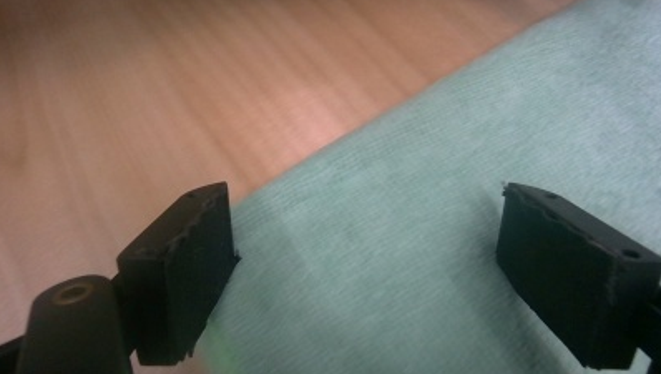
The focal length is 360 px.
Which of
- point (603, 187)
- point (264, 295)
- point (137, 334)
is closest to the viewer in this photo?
point (137, 334)

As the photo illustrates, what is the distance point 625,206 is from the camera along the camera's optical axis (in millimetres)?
112

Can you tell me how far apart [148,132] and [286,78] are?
0.051 metres

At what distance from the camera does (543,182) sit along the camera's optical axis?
0.115 m

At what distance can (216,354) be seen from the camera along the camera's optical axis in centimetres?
9.4

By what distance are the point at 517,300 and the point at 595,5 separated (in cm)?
13.0

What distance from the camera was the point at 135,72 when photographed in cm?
13.2

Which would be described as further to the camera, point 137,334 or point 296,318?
point 296,318

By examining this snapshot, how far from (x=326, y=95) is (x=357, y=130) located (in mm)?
18

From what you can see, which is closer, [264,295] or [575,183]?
[264,295]

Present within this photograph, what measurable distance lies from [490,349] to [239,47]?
130 mm

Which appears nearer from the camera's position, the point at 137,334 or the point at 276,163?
the point at 137,334

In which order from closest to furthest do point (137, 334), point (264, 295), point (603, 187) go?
point (137, 334)
point (264, 295)
point (603, 187)

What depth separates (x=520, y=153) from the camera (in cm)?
11.9

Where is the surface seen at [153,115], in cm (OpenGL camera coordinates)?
(-6.1, 2.5, -12.4)

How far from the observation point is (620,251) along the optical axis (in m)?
0.060

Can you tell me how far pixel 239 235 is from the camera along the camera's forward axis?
102mm

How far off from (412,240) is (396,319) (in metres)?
0.023

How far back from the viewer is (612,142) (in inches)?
4.78

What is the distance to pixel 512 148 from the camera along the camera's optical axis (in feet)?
0.394

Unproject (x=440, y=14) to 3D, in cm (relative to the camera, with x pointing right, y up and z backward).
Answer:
(4.5, 7.0, -14.4)

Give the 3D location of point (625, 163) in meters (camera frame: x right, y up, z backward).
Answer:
(0.098, 0.008, -0.118)

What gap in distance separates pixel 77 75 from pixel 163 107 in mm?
37
